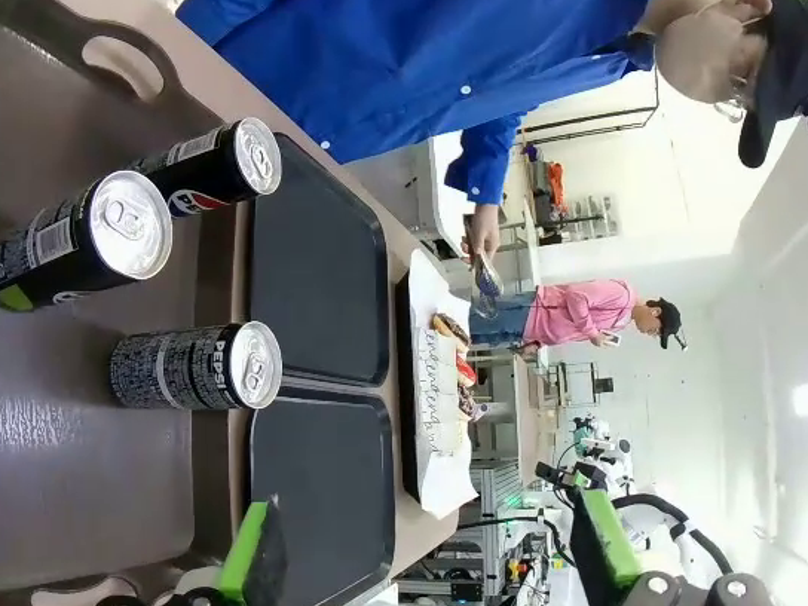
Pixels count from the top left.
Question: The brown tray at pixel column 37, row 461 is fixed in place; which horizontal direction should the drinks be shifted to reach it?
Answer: left

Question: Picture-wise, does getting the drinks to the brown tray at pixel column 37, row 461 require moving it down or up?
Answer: down

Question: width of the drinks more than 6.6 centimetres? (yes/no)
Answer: no

